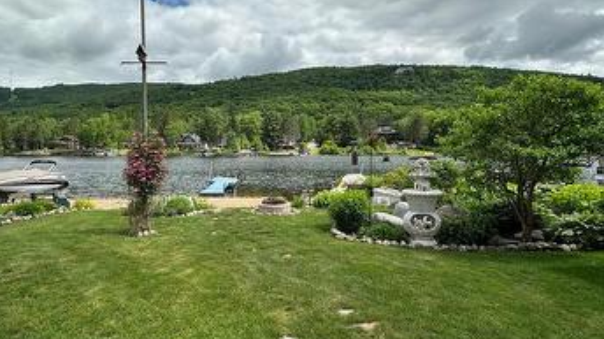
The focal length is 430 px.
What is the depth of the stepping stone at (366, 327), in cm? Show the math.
Edges: (351, 328), (379, 325)
Actual span: about 31.2 cm
Span in the image = sqrt((379 - 351)^2 + (328 - 325)^2) = 28 px
Depth = focal length * actual span / span in the image = 430 * 31.2 / 28 = 479.1 cm
